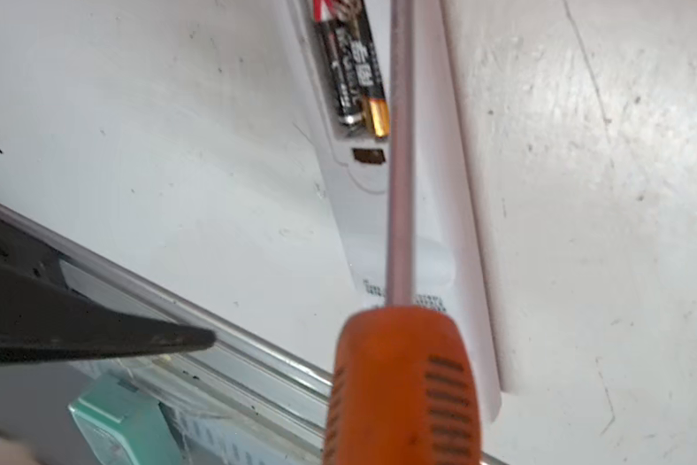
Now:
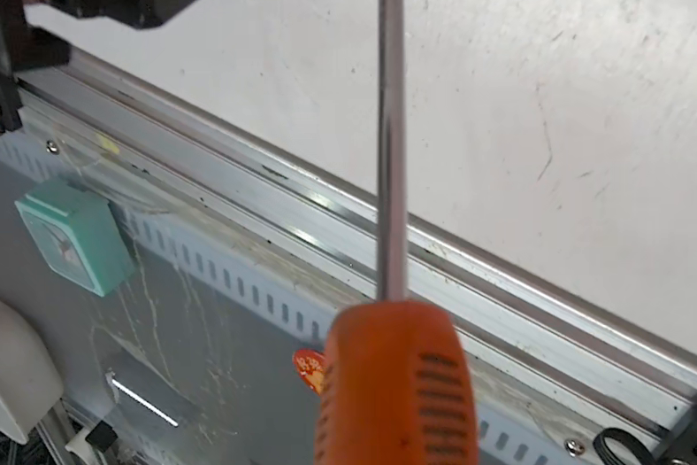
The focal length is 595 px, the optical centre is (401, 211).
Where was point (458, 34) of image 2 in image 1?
[514, 308]
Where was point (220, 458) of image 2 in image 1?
out of view
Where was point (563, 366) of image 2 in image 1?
out of view
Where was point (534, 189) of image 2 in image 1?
[597, 441]
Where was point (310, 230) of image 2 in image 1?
hidden
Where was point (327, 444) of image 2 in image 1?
on the gripper
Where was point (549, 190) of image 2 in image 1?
[613, 444]
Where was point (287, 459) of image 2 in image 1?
out of view
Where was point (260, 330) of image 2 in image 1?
out of view
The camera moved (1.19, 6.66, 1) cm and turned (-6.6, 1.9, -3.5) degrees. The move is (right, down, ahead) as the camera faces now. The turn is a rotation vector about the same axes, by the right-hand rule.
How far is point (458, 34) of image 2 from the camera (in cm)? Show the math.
Match in image 1: (514, 308)
Lens distortion: small, but non-square pixels can throw off triangulation
Depth by eye: about 20.3 cm
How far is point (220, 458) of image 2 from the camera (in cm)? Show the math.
Match in image 1: out of view, so can't triangulate
Depth by eye: about 56.3 cm
